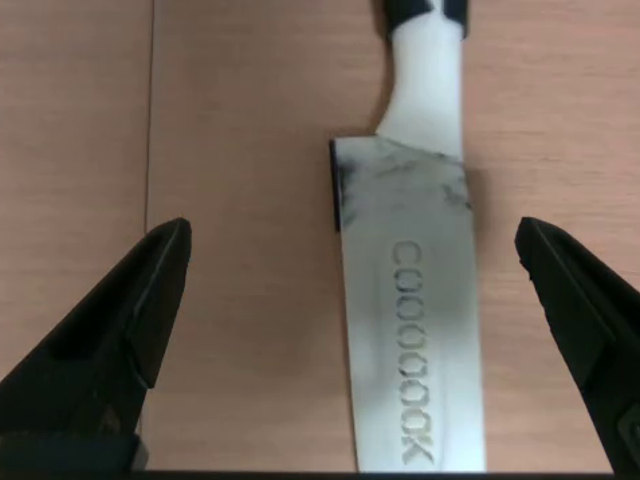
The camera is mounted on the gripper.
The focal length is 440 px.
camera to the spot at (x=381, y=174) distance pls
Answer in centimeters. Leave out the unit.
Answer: 16.5
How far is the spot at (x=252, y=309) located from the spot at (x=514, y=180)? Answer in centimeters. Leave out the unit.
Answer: 11.9
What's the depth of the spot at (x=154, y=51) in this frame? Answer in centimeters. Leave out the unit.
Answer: 17.7
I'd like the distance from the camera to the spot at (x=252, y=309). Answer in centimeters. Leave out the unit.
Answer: 16.6
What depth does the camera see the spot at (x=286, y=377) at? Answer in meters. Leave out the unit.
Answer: 0.164
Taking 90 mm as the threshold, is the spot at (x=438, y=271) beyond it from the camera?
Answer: yes
